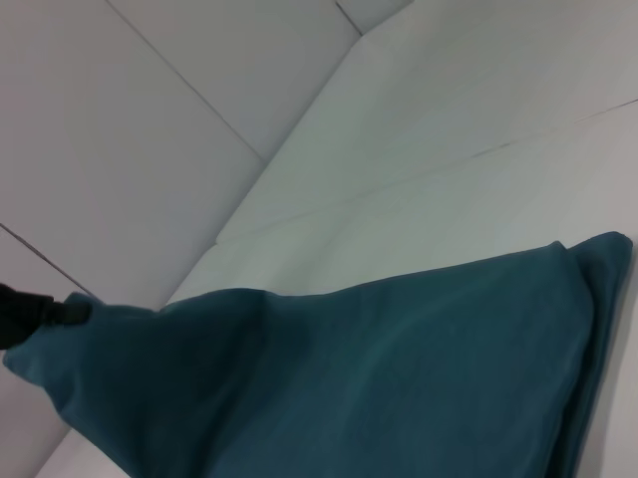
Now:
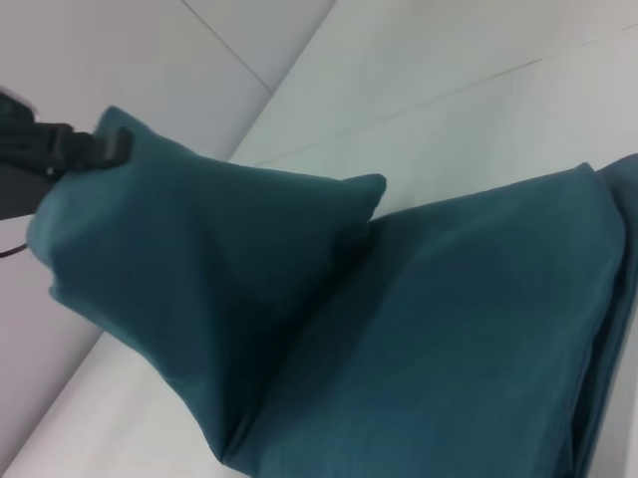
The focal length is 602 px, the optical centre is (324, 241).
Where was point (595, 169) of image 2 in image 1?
[567, 247]
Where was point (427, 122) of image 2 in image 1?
[412, 198]
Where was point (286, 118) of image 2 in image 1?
[279, 188]
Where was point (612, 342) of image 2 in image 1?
[582, 412]
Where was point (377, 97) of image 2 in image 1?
[366, 171]
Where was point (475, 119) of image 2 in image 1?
[456, 197]
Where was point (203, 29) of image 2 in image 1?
[203, 104]
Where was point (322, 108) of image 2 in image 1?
[314, 180]
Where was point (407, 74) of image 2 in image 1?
[394, 151]
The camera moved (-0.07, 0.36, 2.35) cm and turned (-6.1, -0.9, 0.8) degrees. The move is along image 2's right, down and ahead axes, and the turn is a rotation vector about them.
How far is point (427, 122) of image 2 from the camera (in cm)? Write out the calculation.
Same point in image 1: (412, 198)
Lens distortion: small
With the camera's turn undone = (412, 198) rotated by (6.1, 0.9, -0.8) degrees = (422, 131)
Shift in y = 131 - 122 = 9 px, too small to triangulate
Estimated depth ~ 56.3 cm
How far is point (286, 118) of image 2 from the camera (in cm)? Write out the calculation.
Same point in image 1: (279, 188)
Lens distortion: small
With the camera's turn undone = (279, 188) rotated by (6.1, 0.9, -0.8) degrees = (287, 123)
Shift in y = 123 - 118 = 5 px, too small to triangulate
Estimated depth ~ 91.7 cm
